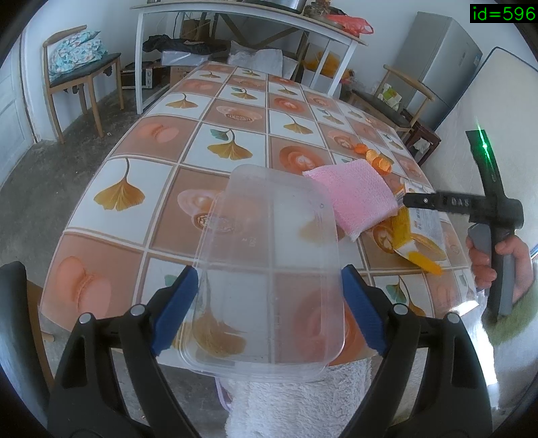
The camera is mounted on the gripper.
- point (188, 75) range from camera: 15.4 inches
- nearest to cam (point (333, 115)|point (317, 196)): point (317, 196)
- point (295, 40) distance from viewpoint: 59.9 inches
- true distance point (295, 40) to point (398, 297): 89.6 inches
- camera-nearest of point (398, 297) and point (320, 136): point (398, 297)
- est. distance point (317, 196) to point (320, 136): 6.5 inches
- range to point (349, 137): 14.6 inches
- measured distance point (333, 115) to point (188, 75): 14.2 inches
